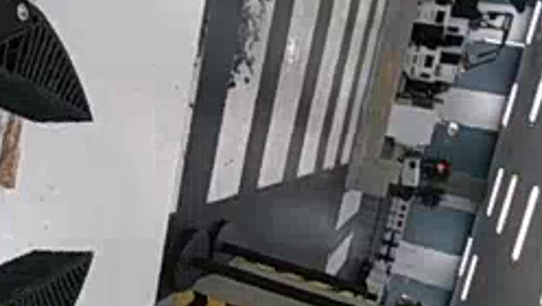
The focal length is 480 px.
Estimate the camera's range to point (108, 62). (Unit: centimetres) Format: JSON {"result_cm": 44.4}
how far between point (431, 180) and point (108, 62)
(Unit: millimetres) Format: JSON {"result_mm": 14391}
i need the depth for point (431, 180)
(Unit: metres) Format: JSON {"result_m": 13.998}
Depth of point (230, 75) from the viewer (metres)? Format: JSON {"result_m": 2.453}
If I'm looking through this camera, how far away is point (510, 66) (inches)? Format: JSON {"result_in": 537.1}
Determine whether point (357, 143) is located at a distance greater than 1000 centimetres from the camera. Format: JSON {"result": false}
